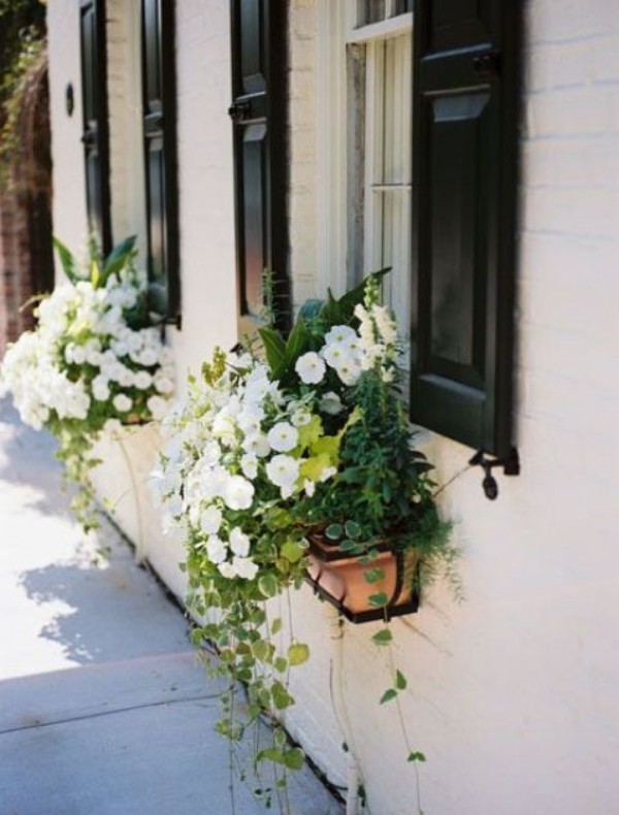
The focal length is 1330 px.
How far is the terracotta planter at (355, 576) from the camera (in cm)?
323.0
